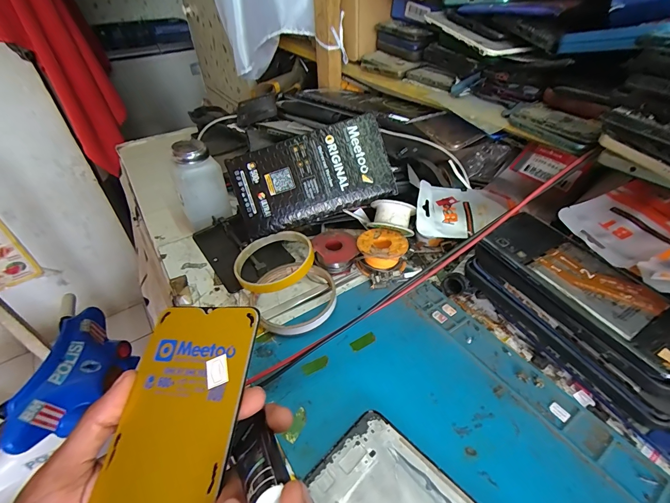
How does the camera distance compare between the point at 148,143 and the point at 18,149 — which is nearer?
the point at 148,143

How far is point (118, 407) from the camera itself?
0.181 meters

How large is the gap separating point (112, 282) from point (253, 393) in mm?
1521

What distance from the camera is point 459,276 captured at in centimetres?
31.7

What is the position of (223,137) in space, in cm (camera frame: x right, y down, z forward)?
(-17.9, -18.4, 53.2)

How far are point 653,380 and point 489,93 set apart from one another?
287mm

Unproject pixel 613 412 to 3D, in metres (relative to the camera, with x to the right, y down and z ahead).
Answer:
(0.205, 0.119, 0.243)

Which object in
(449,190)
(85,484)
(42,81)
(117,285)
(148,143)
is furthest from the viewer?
(117,285)

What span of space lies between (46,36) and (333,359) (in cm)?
158.4

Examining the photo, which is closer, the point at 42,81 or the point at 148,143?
the point at 148,143

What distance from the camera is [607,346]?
22.6 centimetres

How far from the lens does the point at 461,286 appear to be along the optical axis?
1.040 ft

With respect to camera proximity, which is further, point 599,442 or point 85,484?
point 599,442

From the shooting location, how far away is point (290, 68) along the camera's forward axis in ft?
2.099

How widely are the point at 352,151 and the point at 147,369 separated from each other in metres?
0.278

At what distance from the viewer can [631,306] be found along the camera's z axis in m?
0.239

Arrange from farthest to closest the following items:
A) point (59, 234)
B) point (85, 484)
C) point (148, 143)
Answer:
point (59, 234) > point (148, 143) > point (85, 484)

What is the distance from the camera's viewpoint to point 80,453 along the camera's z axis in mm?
168

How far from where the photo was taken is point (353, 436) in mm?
231

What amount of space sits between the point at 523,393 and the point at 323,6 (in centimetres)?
47.7

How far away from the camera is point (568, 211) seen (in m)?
0.311

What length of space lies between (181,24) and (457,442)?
2807 millimetres

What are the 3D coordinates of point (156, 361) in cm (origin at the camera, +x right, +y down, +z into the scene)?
(-10.3, 6.4, 19.1)
